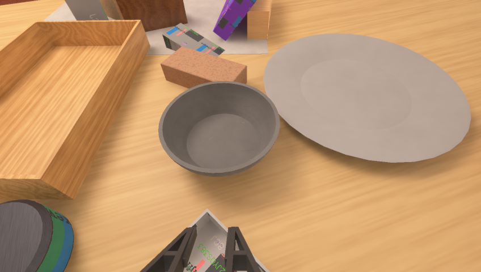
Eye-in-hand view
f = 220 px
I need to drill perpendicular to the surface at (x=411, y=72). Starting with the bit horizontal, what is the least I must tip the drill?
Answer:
74 degrees
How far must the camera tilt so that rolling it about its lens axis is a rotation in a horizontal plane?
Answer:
38 degrees
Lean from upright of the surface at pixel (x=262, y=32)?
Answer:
0 degrees
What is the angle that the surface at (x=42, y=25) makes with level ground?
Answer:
90 degrees
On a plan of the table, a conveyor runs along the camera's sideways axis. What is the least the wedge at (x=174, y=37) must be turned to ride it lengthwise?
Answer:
32 degrees
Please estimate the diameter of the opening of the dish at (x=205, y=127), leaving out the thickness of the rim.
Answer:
4.4 in
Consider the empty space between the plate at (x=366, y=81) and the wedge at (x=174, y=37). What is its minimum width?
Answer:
3.5 in
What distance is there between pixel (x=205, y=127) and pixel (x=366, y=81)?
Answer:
9.2 in
